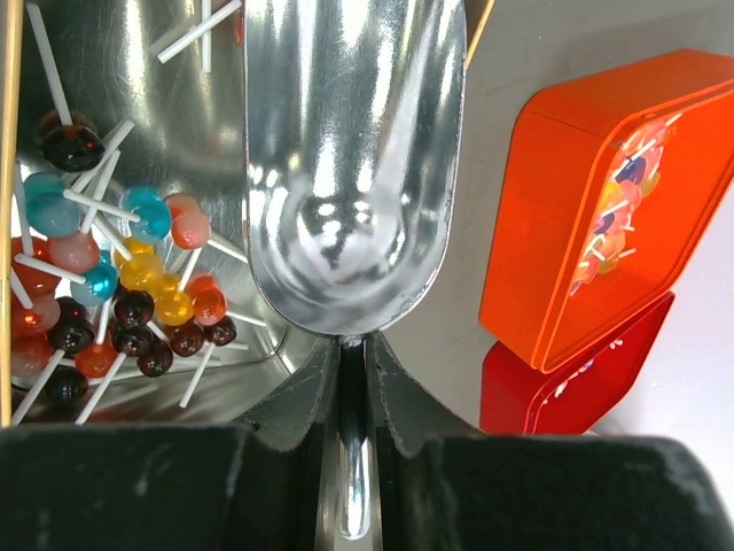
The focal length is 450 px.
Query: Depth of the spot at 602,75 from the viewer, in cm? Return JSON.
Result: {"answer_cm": 26.2}
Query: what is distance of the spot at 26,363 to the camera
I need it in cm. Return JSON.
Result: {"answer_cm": 14.9}
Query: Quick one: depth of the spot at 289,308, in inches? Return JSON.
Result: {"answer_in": 5.0}
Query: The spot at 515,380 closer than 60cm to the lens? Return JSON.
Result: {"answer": true}
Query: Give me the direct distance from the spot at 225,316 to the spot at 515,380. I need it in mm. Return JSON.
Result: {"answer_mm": 260}
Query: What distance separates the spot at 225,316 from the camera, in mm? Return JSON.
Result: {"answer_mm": 198}
